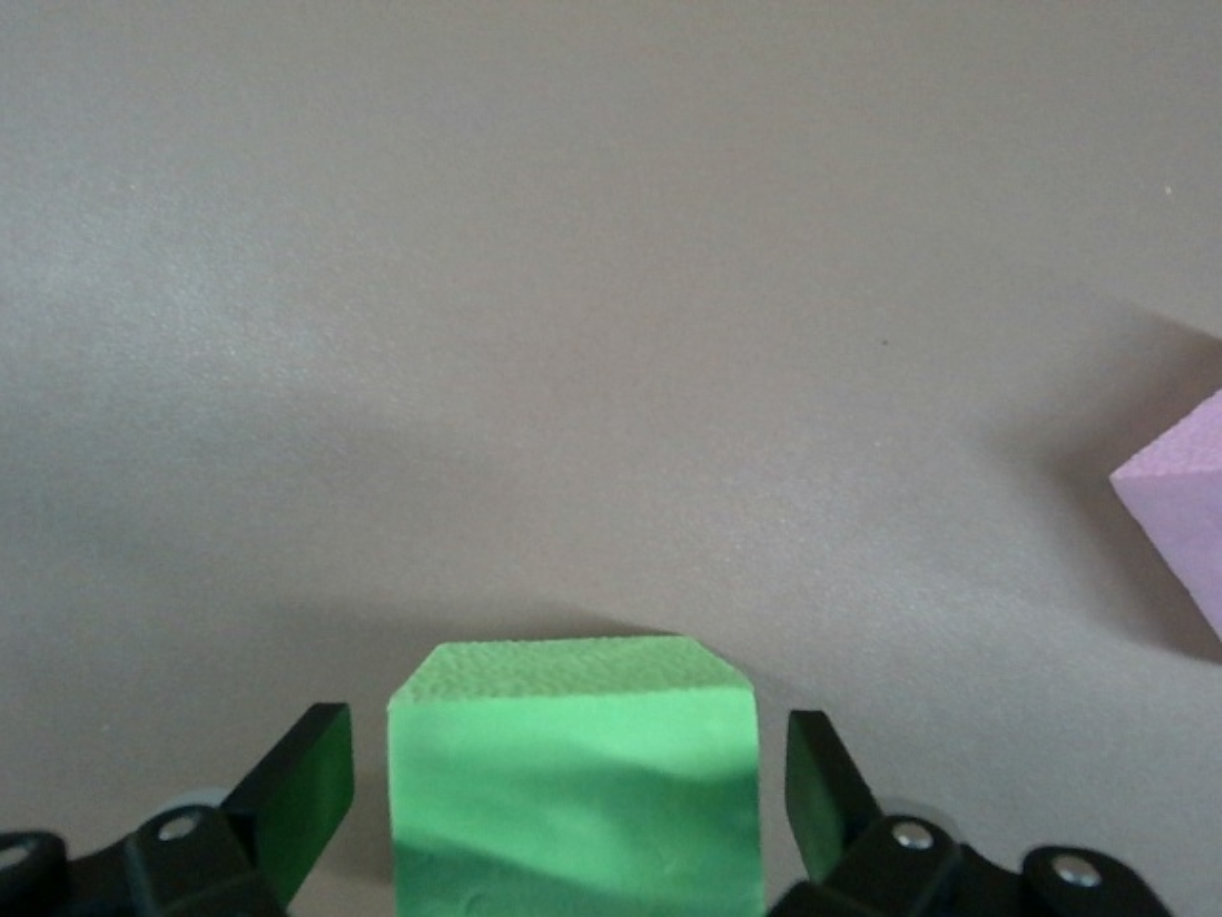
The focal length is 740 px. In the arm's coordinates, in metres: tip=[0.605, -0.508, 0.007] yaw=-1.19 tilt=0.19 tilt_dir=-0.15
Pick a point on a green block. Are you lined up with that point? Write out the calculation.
Green block: pixel (575, 774)
Where the gripper would land: (570, 746)
Offset right in the picture: about -0.001 m
Offset up in the picture: about 0.009 m (measured in the arm's xy plane; from this camera angle, the point appears below the landing spot)
Picture right, in the arm's axes = (cos(yaw), sin(yaw)) = (cos(-1.19), sin(-1.19)) = (0.372, -0.928)
Picture up, in the arm's axes = (-sin(yaw), cos(yaw)) = (0.928, 0.372)
Move = offset right * picture right + offset up * picture up = -0.001 * (0.372, -0.928) + 0.009 * (0.928, 0.372) = (0.008, 0.004) m
Target = tip + move = (0.605, -0.508) + (0.008, 0.004) = (0.613, -0.504) m
Distance to move = sqrt(0.008^2 + 0.004^2) = 0.009 m
Lined up (within 0.02 m)? 0.009 < 0.02, so yes
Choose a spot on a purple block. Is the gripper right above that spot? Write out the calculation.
Purple block: pixel (1169, 486)
Where the gripper would land: (570, 746)
Offset right in the picture: about 0.145 m
Offset up in the picture: about 0.055 m
Picture right, in the arm's axes = (cos(yaw), sin(yaw)) = (cos(-1.19), sin(-1.19)) = (0.372, -0.928)
Picture up, in the arm's axes = (-sin(yaw), cos(yaw)) = (0.928, 0.372)
Move = offset right * picture right + offset up * picture up = 0.145 * (0.372, -0.928) + 0.055 * (0.928, 0.372) = (0.105, -0.114) m
Target = tip + move = (0.605, -0.508) + (0.105, -0.114) = (0.710, -0.622) m
Distance to move = sqrt(0.105^2 + (-0.114)^2) = 0.155 m
Lined up (within 0.02 m)? 0.155 >= 0.02, so no
